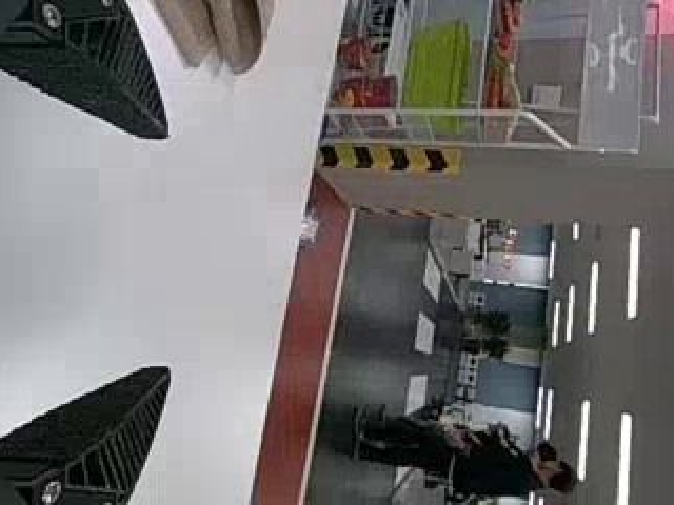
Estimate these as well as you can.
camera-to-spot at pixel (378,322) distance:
4.29 m.
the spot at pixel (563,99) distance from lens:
2.10 m.
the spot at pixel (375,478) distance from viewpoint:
4.70 m.
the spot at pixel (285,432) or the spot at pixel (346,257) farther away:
The spot at pixel (346,257).
